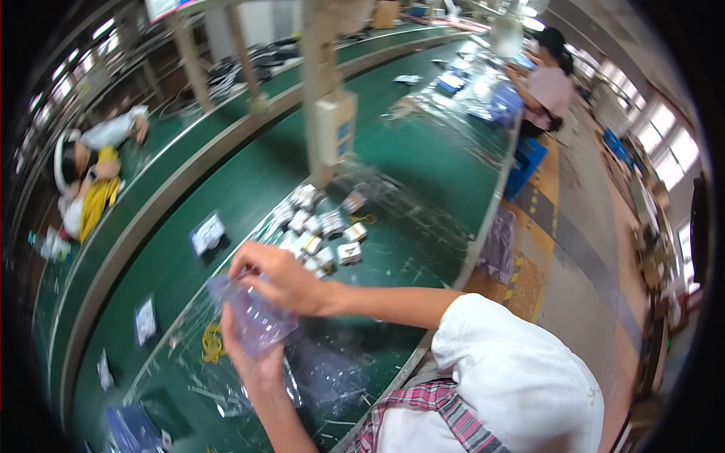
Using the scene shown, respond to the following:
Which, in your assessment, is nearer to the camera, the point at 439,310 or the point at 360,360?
the point at 439,310

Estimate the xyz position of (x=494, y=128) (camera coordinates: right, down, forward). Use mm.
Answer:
(530, -394, 711)

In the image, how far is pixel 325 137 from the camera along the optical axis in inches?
13.75

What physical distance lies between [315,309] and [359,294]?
61 mm

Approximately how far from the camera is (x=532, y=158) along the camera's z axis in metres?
1.14

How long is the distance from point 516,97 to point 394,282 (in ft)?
3.10

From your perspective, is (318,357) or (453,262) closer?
(318,357)

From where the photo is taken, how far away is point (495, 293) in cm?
117.0

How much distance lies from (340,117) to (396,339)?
1.466 ft

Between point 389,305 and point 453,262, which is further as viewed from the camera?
point 453,262

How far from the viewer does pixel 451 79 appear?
2.611ft

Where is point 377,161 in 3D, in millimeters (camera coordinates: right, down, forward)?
(53, -170, 556)

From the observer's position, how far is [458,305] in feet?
0.97

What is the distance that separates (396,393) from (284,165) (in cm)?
55.0

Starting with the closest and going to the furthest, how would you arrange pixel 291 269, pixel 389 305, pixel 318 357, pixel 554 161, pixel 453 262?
1. pixel 291 269
2. pixel 389 305
3. pixel 318 357
4. pixel 453 262
5. pixel 554 161

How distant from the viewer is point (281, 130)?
591 millimetres

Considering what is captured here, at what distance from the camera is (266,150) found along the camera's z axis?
559mm

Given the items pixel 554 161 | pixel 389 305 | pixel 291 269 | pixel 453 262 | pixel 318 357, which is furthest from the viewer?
pixel 554 161

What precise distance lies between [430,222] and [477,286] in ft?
2.95

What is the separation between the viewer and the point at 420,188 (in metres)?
0.53

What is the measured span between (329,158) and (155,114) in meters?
1.03

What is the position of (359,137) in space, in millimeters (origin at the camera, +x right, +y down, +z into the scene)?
(8, -250, 590)

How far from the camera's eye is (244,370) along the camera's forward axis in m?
0.22
